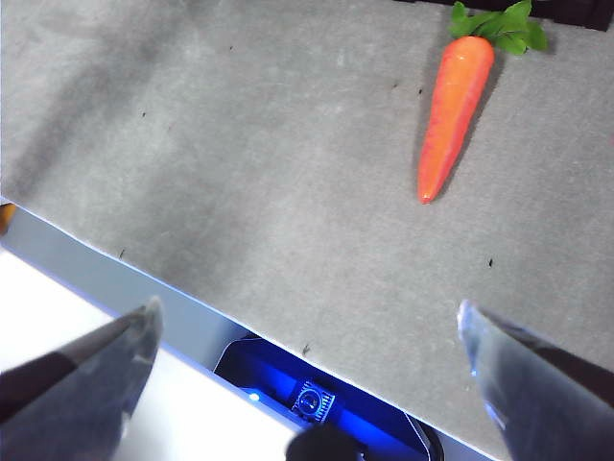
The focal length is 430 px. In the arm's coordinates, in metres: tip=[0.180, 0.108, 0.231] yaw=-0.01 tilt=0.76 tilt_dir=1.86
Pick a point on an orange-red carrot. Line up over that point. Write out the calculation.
Orange-red carrot: at (467, 60)
Where the gripper would land: (389, 358)
Error right in the picture ≈ 0.077 m
Error up in the picture ≈ 0.225 m
Picture right, in the arm's axes = (cos(yaw), sin(yaw)) = (cos(-0.01), sin(-0.01)) = (1.000, -0.010)
Picture up, in the arm's axes = (-sin(yaw), cos(yaw)) = (0.010, 1.000)
Move = error right * picture right + error up * picture up = 0.077 * (1.000, -0.010) + 0.225 * (0.010, 1.000) = (0.079, 0.224) m
Goal = tip + move = (0.180, 0.108) + (0.079, 0.224) = (0.259, 0.332) m
Length of the move = sqrt(0.079^2 + 0.224^2) = 0.238 m
Already lined up (within 0.02 m)? 0.238 >= 0.02, so no
